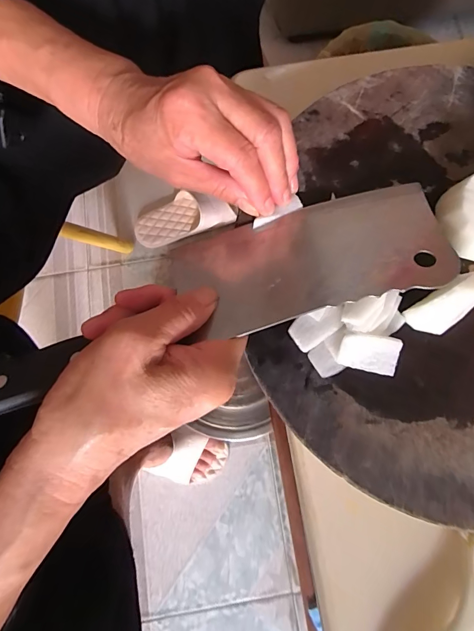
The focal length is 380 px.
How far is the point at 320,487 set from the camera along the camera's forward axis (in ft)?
0.864

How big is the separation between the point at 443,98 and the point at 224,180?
179mm

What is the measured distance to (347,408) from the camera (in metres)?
0.231

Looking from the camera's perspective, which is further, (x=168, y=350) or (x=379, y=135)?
(x=379, y=135)

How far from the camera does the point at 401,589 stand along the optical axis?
25.2 cm

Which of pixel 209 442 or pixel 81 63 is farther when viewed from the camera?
pixel 209 442

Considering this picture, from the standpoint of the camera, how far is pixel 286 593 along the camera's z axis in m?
0.683

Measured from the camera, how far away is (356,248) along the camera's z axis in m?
0.222

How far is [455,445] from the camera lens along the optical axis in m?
0.225

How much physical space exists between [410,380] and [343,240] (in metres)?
0.095

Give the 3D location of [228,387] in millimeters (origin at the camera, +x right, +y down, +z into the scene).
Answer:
(-3, 32, 187)

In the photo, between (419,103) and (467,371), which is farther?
(419,103)

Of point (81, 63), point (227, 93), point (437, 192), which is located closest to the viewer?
point (227, 93)

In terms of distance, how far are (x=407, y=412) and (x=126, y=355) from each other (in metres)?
0.166

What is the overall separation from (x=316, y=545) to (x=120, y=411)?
6.77 inches

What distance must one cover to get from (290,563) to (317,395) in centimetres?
58.6

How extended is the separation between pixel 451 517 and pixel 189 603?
0.620 meters

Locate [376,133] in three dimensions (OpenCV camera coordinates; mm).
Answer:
(101, -132, 253)

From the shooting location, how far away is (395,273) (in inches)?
8.15

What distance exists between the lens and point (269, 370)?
0.773ft

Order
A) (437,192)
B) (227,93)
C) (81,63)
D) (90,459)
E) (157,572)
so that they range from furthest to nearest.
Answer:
1. (157,572)
2. (437,192)
3. (81,63)
4. (227,93)
5. (90,459)

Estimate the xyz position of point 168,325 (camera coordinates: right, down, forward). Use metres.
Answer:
(-0.032, 0.003, 0.184)

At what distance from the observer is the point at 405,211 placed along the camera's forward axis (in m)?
0.229
